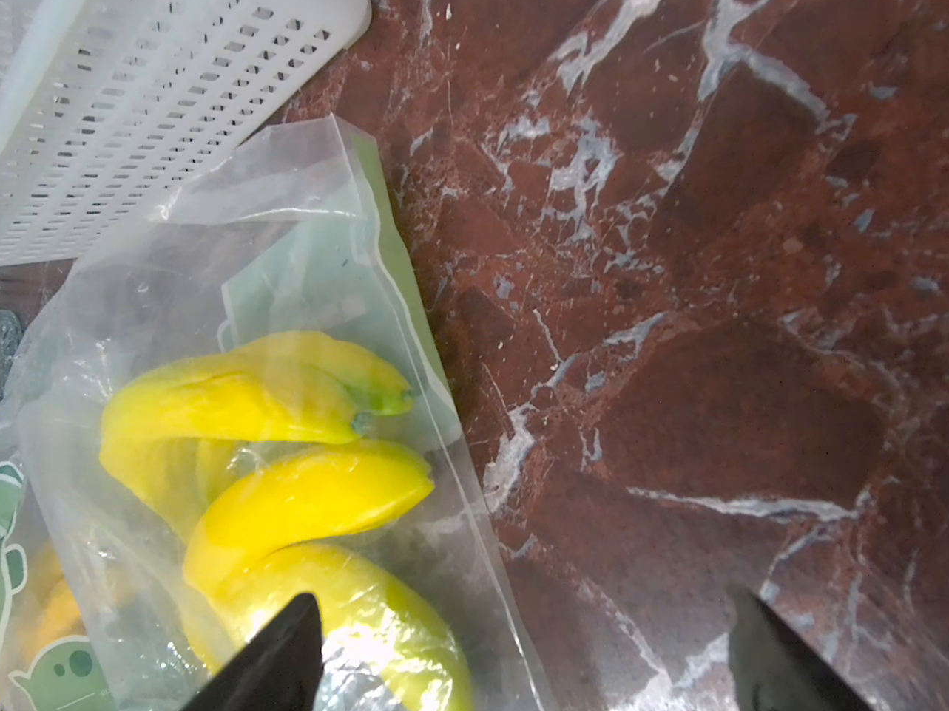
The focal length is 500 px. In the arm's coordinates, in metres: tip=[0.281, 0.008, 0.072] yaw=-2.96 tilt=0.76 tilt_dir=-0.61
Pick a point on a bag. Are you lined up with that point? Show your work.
Bag: at (224, 421)
Where the gripper would land, going straight down: (649, 522)
Gap right in the picture ~ -0.137 m
Gap up in the picture ~ 0.023 m
Picture right, in the arm's axes = (cos(yaw), sin(yaw)) = (cos(-2.96), sin(-2.96)) = (-0.984, -0.181)
Picture up, in the arm's axes = (-sin(yaw), cos(yaw)) = (0.181, -0.984)
Move = gap right * picture right + gap up * picture up = -0.137 * (-0.984, -0.181) + 0.023 * (0.181, -0.984) = (0.139, 0.002) m
Goal = tip + move = (0.281, 0.008) + (0.139, 0.002) = (0.420, 0.010) m
Length of the move = sqrt(0.139**2 + 0.002**2) = 0.139 m
Lined up (within 0.02 m)? 0.139 >= 0.02, so no
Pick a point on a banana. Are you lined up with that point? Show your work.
Banana: at (328, 491)
Where the gripper would land, going straight down: (649, 522)
Gap right in the picture ~ -0.098 m
Gap up in the picture ~ 0.003 m
Picture right, in the arm's axes = (cos(yaw), sin(yaw)) = (cos(-2.96), sin(-2.96)) = (-0.984, -0.181)
Picture up, in the arm's axes = (-sin(yaw), cos(yaw)) = (0.181, -0.984)
Move = gap right * picture right + gap up * picture up = -0.098 * (-0.984, -0.181) + 0.003 * (0.181, -0.984) = (0.097, 0.015) m
Goal = tip + move = (0.281, 0.008) + (0.097, 0.015) = (0.378, 0.023) m
Length of the move = sqrt(0.097**2 + 0.015**2) = 0.098 m
Lined up (within 0.02 m)? 0.098 >= 0.02, so no
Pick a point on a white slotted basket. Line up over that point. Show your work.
White slotted basket: at (120, 21)
Where the gripper would land, going straight down: (649, 522)
Gap right in the picture ~ -0.145 m
Gap up in the picture ~ 0.148 m
Picture right, in the arm's axes = (cos(yaw), sin(yaw)) = (cos(-2.96), sin(-2.96)) = (-0.984, -0.181)
Picture up, in the arm's axes = (-sin(yaw), cos(yaw)) = (0.181, -0.984)
Move = gap right * picture right + gap up * picture up = -0.145 * (-0.984, -0.181) + 0.148 * (0.181, -0.984) = (0.169, -0.119) m
Goal = tip + move = (0.281, 0.008) + (0.169, -0.119) = (0.450, -0.111) m
Length of the move = sqrt(0.169**2 + (-0.119)**2) = 0.207 m
Lined up before moving (within 0.02 m)? 0.207 >= 0.02, so no
